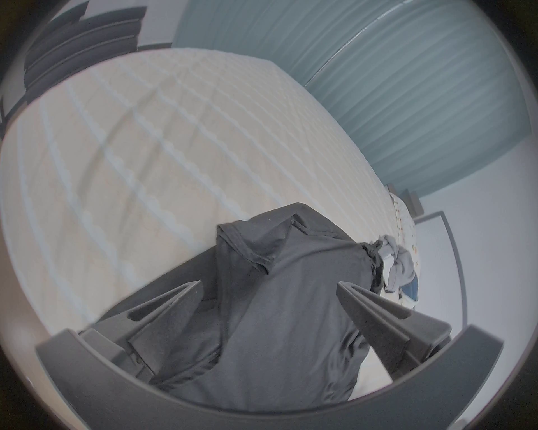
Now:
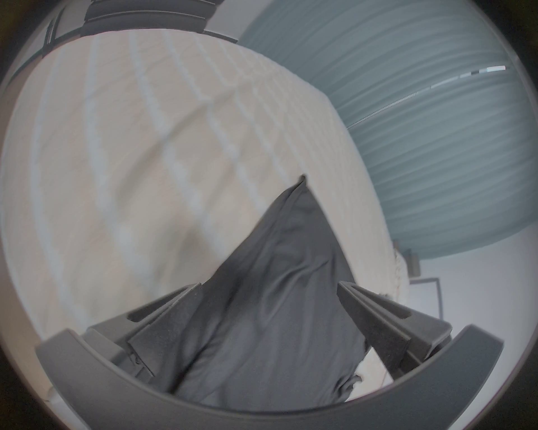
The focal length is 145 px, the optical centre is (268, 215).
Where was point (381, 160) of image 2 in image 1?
[349, 107]
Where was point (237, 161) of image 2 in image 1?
[162, 139]
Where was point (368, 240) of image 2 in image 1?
[346, 182]
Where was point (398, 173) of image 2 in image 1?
[370, 114]
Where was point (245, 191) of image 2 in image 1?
[172, 159]
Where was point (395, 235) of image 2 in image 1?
[387, 177]
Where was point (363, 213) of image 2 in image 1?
[333, 157]
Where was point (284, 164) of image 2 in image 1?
[213, 128]
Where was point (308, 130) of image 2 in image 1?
[244, 95]
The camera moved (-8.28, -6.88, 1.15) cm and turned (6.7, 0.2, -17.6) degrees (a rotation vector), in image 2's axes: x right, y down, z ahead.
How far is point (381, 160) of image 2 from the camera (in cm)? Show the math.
In image 1: (349, 107)
Lens distortion: too large to triangulate
Estimated depth ≈ 104.3 cm
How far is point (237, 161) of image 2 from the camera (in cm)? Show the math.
In image 1: (162, 139)
Lens distortion: too large to triangulate
Estimated depth ≈ 17.9 cm
